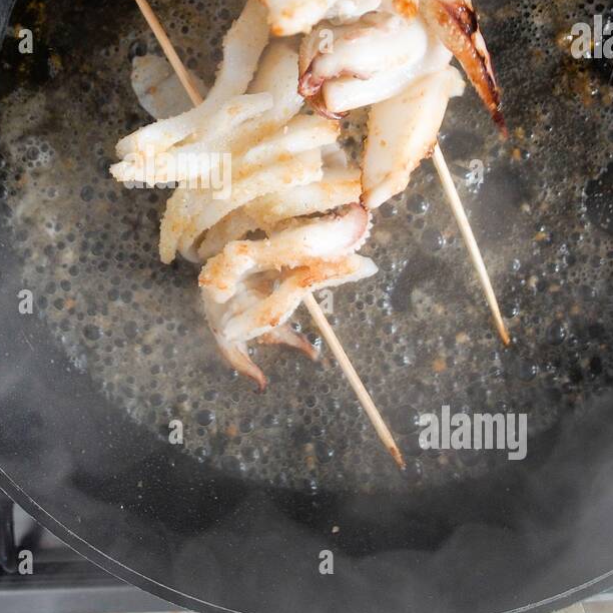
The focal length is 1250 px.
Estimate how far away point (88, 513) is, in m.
0.412
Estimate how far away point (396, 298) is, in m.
0.425
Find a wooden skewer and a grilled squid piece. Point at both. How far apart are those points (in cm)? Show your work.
Wooden skewer: pixel (434, 154), depth ~ 38.5 cm
Grilled squid piece: pixel (255, 193), depth ~ 37.9 cm
Difference across the image ~ 5.7 cm
Depth difference = 38.5 - 37.9 = 0.6 cm
Distance = sqrt(difference across the image**2 + depth difference**2) = sqrt(5.7**2 + 0.6**2) = 5.7 cm
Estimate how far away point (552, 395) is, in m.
0.423
